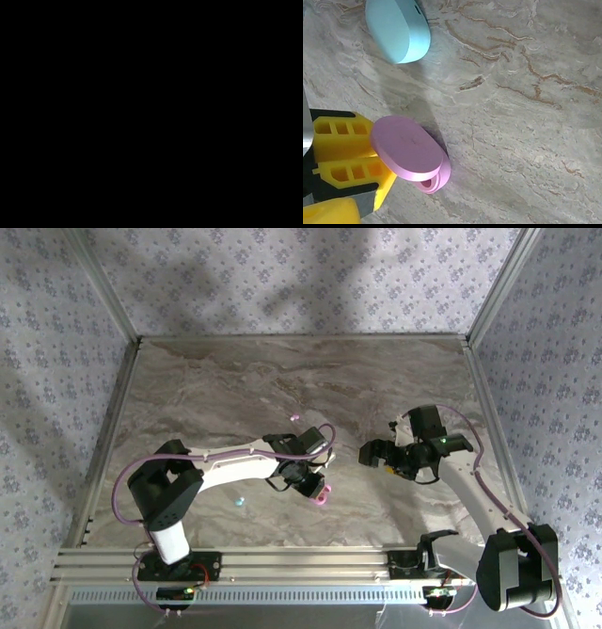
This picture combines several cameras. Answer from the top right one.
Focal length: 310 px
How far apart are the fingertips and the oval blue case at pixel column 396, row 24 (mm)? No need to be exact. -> 167 mm
